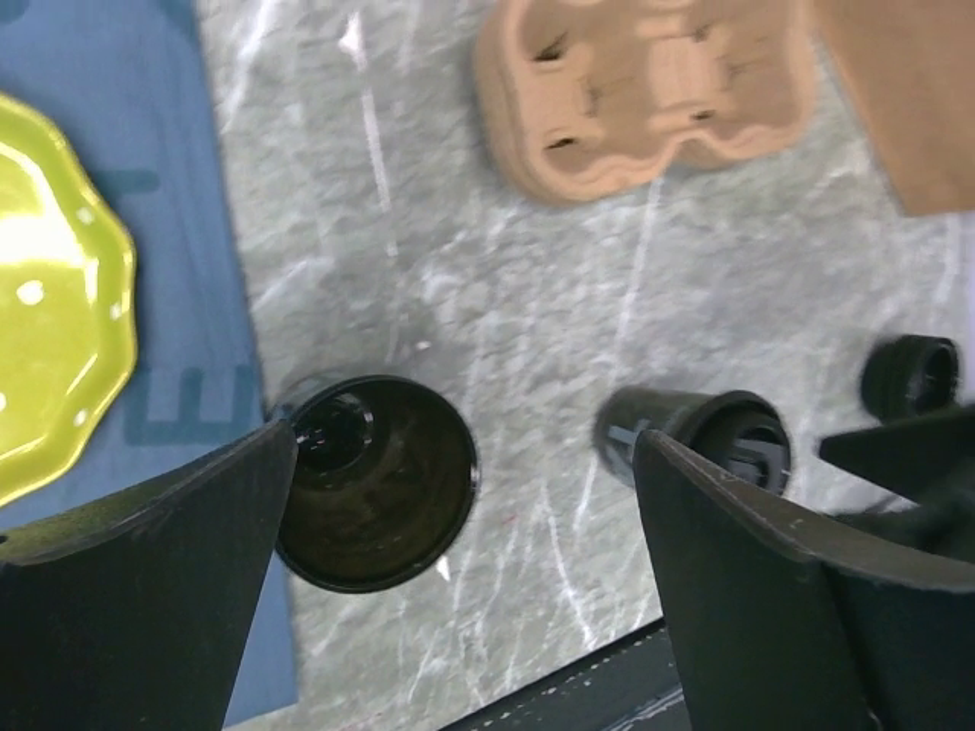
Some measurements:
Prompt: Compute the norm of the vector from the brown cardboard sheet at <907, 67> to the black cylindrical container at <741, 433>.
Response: 32.6 cm

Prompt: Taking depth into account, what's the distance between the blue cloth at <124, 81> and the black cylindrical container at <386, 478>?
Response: 21.9 cm

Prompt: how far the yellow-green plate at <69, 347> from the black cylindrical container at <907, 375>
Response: 59.1 cm

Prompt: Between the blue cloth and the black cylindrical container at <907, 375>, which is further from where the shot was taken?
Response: The black cylindrical container

